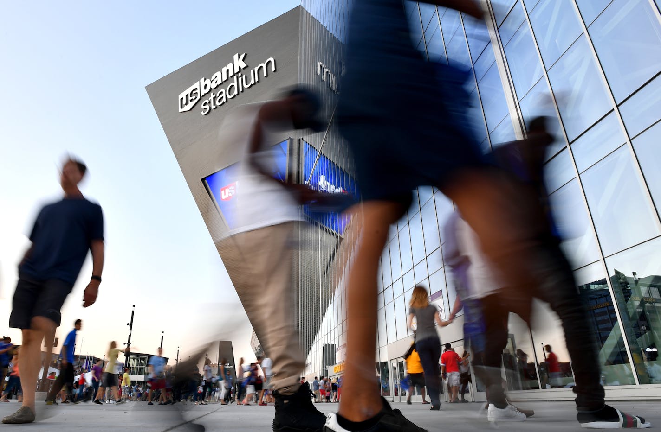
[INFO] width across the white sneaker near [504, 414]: 0.11 metres
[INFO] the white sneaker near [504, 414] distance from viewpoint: 3.22 metres
